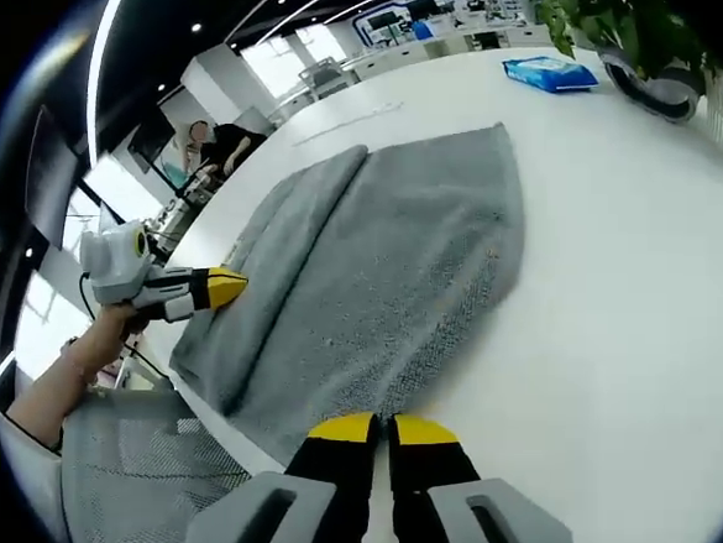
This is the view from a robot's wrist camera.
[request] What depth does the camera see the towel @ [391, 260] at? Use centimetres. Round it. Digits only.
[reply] 18
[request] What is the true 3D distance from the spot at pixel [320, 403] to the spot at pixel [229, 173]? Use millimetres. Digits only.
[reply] 2153
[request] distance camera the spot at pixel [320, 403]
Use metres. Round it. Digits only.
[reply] 0.14
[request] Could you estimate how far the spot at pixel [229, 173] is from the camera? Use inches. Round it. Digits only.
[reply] 71
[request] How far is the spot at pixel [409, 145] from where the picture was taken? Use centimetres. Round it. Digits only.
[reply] 29
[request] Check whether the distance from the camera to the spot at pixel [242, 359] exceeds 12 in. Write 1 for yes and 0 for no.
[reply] 0
